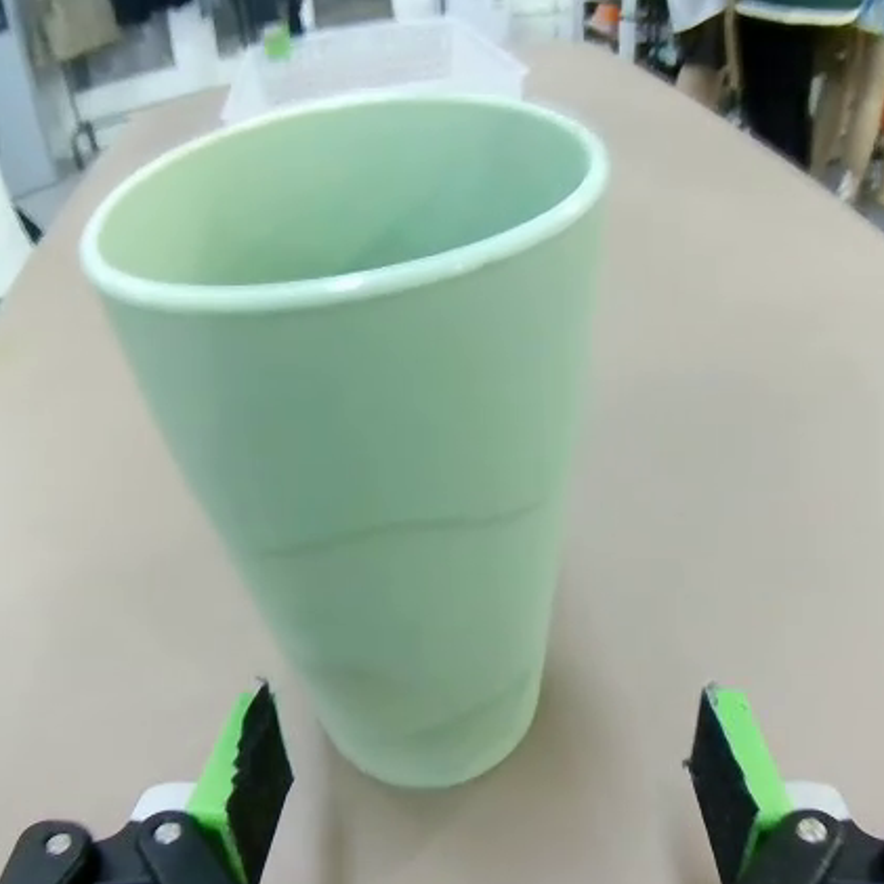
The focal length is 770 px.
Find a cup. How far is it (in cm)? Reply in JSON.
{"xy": [368, 418], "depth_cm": 10.2}
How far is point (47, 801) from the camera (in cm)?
19.9
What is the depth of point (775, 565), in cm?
25.3
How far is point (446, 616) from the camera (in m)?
0.142
